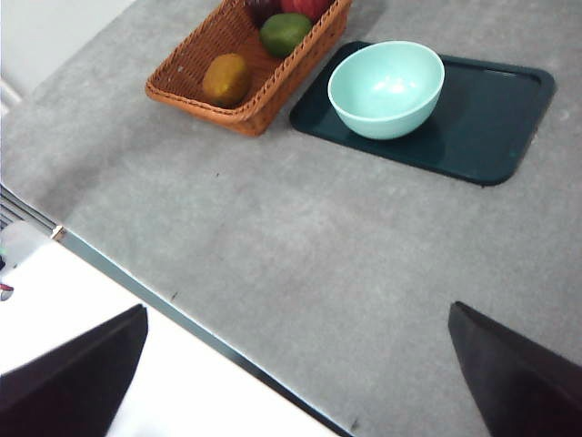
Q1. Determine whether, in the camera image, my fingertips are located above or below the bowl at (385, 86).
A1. below

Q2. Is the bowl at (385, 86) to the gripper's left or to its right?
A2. right

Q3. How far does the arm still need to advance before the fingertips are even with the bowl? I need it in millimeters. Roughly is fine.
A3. 400 mm

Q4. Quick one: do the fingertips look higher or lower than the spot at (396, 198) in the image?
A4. lower

